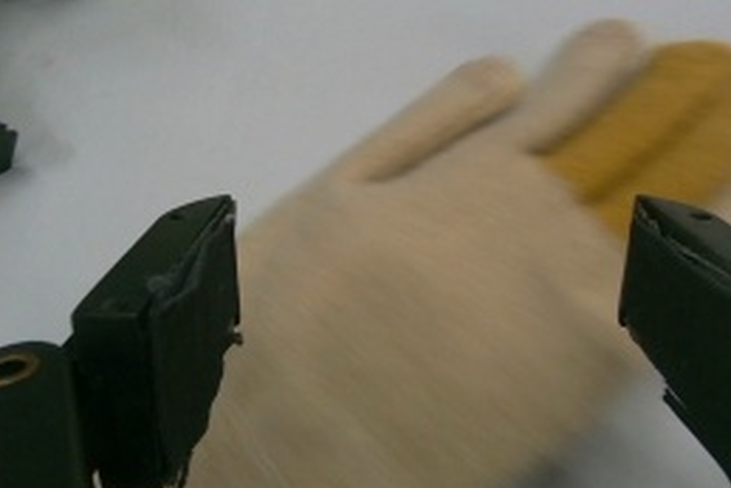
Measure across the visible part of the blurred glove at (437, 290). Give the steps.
Physical size ≈ 8.7 cm
Opposite edges: (342, 163), (556, 450)
Apparent size = √((556 - 342)² + (450 - 163)²) = 358 px
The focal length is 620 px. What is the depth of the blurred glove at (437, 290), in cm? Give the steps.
Distance = focal length × physical size / apparent size = 620 × 8.7 / 358 = 15.1 cm
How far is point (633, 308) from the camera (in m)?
0.094
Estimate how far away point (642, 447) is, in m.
0.125
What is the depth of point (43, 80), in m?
0.226
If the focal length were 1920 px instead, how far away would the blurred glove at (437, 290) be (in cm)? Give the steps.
Distance = focal length × physical size / apparent size = 1920 × 8.7 / 358 = 46.7 cm
